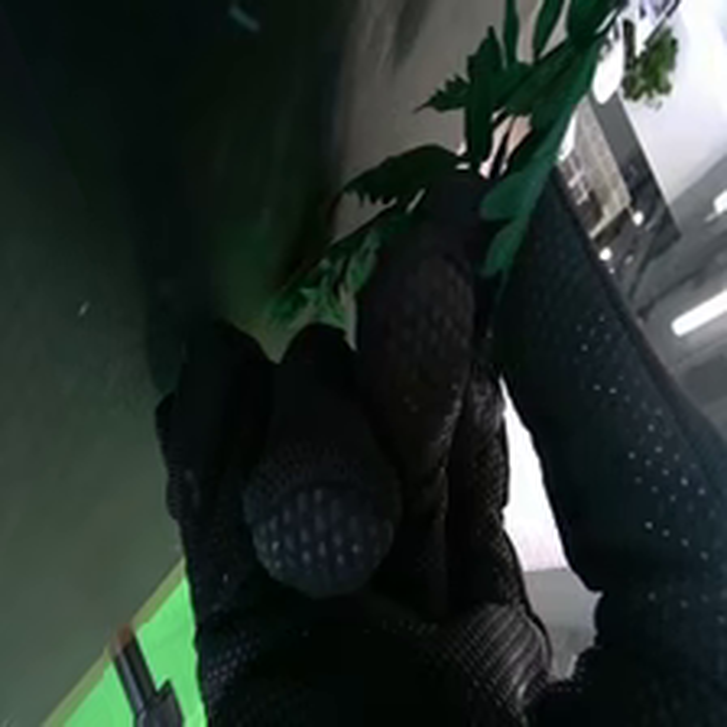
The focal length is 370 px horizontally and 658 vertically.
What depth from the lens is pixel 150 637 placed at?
3.312 ft
